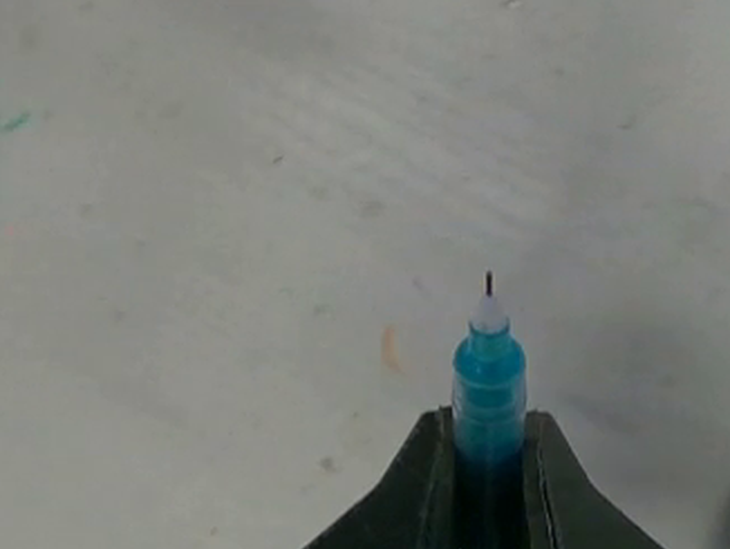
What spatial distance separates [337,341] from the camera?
0.186 metres

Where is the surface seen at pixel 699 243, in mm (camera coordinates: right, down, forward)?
(61, -6, 154)

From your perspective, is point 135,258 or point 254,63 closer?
point 254,63

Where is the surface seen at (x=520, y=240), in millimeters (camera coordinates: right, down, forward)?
(30, -6, 166)

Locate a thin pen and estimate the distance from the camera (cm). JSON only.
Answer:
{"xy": [487, 377], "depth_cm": 10.7}

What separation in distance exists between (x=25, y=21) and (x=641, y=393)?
143 millimetres

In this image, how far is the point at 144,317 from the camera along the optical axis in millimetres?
201

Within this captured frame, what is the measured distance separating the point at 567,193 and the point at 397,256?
36 mm

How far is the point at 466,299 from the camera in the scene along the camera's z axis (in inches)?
6.82

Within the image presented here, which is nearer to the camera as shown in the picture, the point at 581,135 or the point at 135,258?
the point at 581,135

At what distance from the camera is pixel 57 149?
0.195 metres

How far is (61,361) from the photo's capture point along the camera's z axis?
21.3 cm

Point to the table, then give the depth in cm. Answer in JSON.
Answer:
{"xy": [211, 75], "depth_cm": 17.7}

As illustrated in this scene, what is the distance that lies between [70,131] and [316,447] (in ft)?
0.275

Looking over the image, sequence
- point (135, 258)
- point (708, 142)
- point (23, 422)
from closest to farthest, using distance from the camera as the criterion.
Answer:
point (708, 142)
point (135, 258)
point (23, 422)

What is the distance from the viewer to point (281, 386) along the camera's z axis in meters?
0.195

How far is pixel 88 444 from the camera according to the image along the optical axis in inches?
8.59

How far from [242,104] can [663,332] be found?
0.303ft

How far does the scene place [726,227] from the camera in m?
0.151
